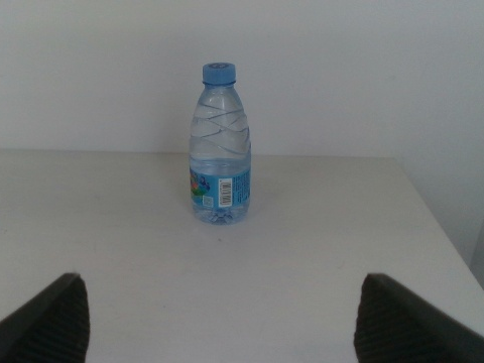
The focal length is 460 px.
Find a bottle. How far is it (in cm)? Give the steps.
Pixel: (219, 136)
Edge pixels: (220, 63), (220, 224)
Size in the image = 224 - 63 = 161 px
Physical size ≈ 16.8 cm
Depth = focal length · physical size / size in the image = 460 · 16.8 / 161 = 48.0 cm
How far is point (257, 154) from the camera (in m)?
0.663
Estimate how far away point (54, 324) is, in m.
0.094
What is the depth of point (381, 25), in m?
0.566
